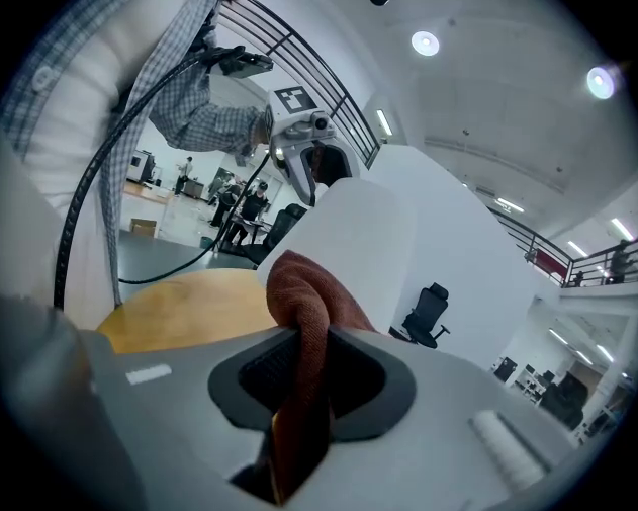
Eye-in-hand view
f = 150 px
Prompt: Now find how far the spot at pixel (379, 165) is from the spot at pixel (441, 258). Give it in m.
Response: 2.39 m.

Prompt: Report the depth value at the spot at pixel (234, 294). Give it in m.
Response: 0.42 m.

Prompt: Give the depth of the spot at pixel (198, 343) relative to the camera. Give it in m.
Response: 0.23 m.

